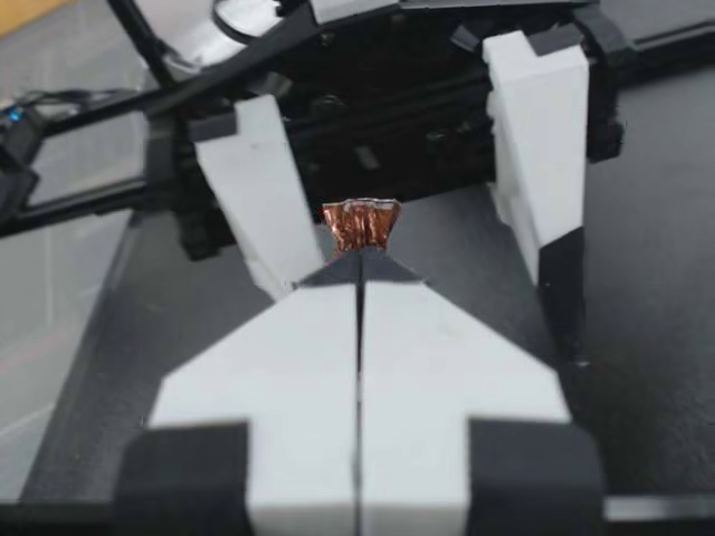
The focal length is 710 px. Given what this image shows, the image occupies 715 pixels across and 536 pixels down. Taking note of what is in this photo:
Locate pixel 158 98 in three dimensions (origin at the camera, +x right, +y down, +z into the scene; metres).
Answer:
(-0.237, -0.217, 0.860)

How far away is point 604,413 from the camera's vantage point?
386 mm

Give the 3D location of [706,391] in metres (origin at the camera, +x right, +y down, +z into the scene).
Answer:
(0.186, 0.060, 0.376)

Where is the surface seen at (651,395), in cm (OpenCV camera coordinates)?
(16.1, 6.4, 38.4)

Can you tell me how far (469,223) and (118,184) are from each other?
1.264 ft

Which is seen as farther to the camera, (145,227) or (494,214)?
(145,227)

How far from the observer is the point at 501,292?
18.57 inches

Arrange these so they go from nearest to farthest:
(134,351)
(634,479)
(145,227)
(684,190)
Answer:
(634,479), (684,190), (134,351), (145,227)

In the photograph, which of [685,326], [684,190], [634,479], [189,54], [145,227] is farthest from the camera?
[189,54]

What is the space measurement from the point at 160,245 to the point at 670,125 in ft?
1.438

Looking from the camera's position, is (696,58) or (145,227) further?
(145,227)

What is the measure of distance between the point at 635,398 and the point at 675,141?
22.6cm

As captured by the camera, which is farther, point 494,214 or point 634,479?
point 494,214

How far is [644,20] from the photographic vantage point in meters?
0.641

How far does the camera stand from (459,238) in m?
0.521

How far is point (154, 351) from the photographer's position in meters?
0.550

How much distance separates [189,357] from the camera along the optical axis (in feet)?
1.738

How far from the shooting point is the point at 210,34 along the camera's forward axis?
882mm

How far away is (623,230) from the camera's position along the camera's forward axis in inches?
18.66

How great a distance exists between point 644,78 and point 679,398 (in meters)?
0.313

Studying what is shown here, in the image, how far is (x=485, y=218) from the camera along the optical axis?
1.730ft

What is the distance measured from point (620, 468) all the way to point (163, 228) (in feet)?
1.518

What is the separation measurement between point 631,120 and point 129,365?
1.421 feet
